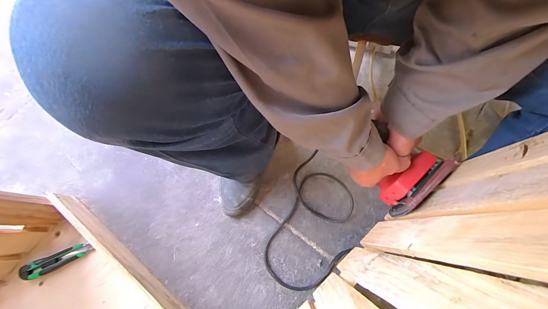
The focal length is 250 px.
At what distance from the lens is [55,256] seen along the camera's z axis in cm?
55.6

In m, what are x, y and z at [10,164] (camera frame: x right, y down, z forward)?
(-0.659, 0.025, 0.617)

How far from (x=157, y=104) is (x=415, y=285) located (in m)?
0.31

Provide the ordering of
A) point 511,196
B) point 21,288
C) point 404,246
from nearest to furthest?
point 511,196 → point 404,246 → point 21,288

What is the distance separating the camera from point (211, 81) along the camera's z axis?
0.25m

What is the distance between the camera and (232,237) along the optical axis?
59.4cm

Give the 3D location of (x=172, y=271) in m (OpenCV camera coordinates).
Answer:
(-0.237, 0.272, 0.574)

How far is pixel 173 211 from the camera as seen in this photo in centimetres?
61.4

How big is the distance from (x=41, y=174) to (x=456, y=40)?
34.92 inches

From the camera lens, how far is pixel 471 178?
1.171 ft

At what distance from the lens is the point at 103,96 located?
0.20 m

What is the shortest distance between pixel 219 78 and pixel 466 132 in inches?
27.00

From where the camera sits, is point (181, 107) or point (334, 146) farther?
point (334, 146)

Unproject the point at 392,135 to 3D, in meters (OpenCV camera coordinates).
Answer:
(0.190, -0.031, 0.395)

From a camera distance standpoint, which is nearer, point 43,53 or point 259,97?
point 43,53

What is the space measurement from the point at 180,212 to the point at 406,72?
0.56 metres

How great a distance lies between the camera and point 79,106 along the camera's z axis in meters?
0.20

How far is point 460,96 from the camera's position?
308mm

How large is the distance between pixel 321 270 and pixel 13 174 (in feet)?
2.62

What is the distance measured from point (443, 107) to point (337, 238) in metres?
0.38

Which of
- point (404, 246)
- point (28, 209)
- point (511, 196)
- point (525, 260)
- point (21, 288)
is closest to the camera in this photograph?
point (525, 260)

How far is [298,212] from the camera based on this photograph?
60.7 cm

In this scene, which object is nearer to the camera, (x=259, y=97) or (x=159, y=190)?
(x=259, y=97)
